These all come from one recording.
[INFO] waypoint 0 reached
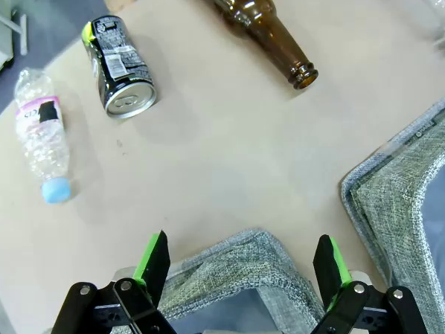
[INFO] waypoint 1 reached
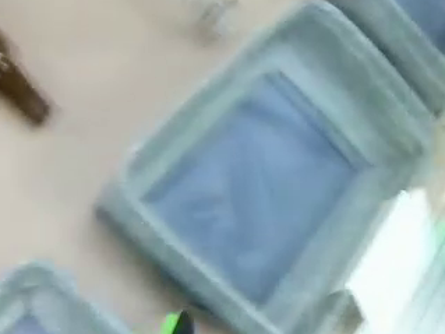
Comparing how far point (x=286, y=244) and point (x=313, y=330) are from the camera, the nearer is point (x=313, y=330).
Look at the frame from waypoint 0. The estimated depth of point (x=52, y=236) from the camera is 270 millimetres.
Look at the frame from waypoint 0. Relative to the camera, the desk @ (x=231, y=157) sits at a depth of 247 millimetres.
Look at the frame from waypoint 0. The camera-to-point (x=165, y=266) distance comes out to 132 millimetres.
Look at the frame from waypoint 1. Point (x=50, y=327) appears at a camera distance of 407 millimetres.
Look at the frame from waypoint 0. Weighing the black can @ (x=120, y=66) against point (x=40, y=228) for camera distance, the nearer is the black can @ (x=120, y=66).
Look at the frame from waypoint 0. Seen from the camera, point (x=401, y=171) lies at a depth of 150 millimetres.
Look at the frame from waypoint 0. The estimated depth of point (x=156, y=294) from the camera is 112 millimetres.
